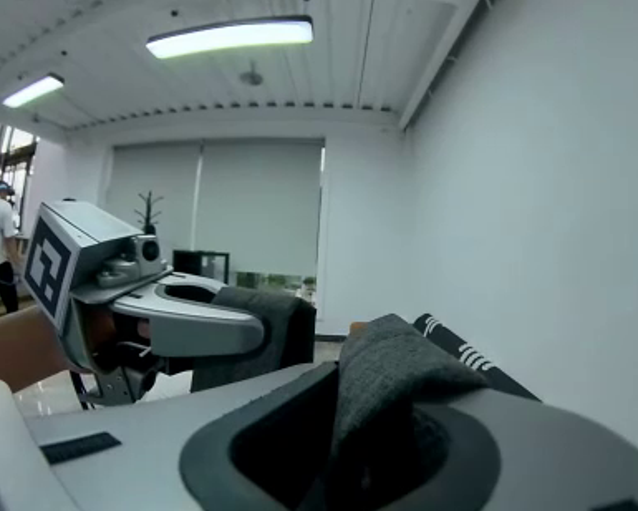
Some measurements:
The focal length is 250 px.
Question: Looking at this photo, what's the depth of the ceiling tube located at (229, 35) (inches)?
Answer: 47.5 inches.

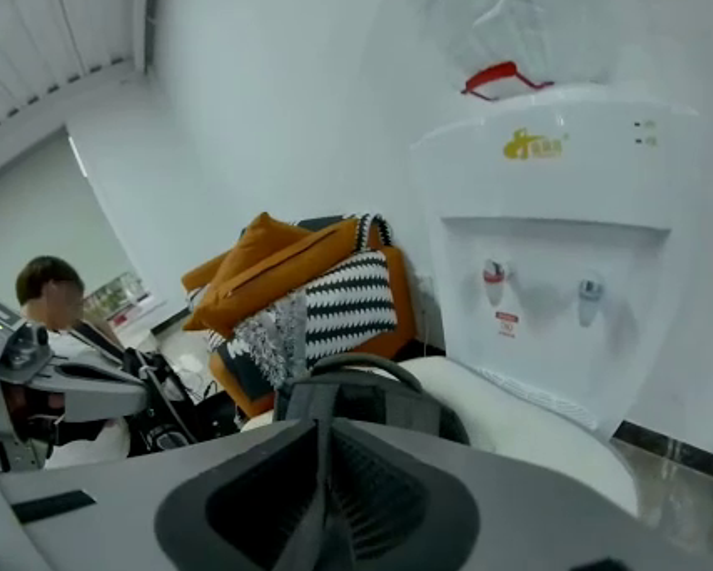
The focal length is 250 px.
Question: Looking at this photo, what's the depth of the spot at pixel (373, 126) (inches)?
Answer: 25.4 inches.

